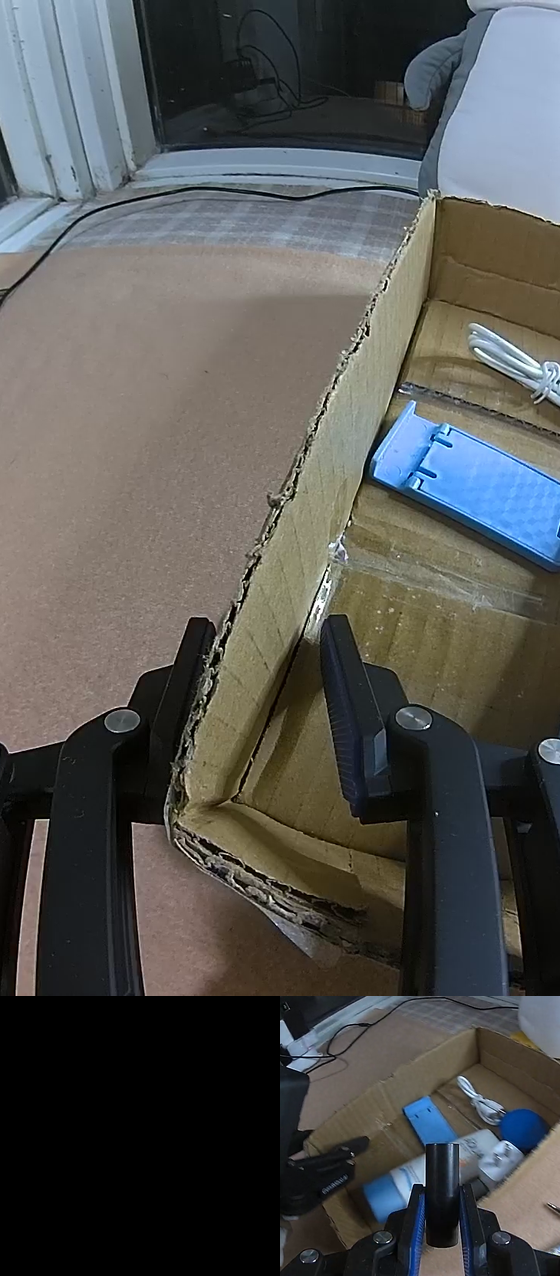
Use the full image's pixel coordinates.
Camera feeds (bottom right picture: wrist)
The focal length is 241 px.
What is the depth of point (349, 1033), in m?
0.475
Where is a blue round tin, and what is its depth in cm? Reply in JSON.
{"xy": [522, 1127], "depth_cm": 24.2}
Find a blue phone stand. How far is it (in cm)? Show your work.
Position in the image: (429, 1121)
Edge pixels: (414, 1132), (443, 1116)
Apparent size = √((443 − 414)² + (1132 − 1116)²) = 33 px
Actual size ≈ 3.9 cm
Distance = focal length × actual size ÷ apparent size = 241 × 3.9 ÷ 33 = 28.5 cm
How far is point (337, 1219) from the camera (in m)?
0.178
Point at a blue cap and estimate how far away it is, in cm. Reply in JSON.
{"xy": [383, 1197], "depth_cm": 19.9}
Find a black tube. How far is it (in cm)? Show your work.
Position in the image: (441, 1190)
Edge pixels: (425, 1195), (459, 1195)
Apparent size = 459 − 425 = 34 px
Actual size ≈ 1.7 cm
Distance = focal length × actual size ÷ apparent size = 241 × 1.7 ÷ 34 = 12.0 cm
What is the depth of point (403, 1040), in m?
0.414
